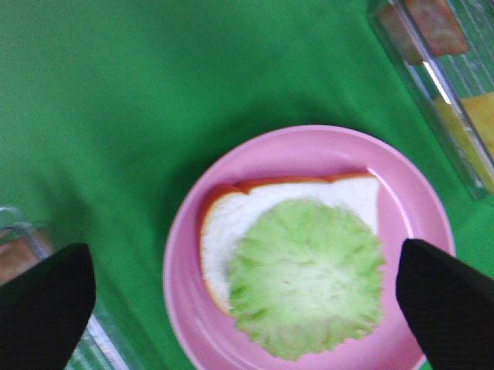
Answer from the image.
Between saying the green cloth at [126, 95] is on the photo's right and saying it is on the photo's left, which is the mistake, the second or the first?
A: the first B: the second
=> A
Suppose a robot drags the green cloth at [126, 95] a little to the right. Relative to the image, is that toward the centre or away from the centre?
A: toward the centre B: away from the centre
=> A
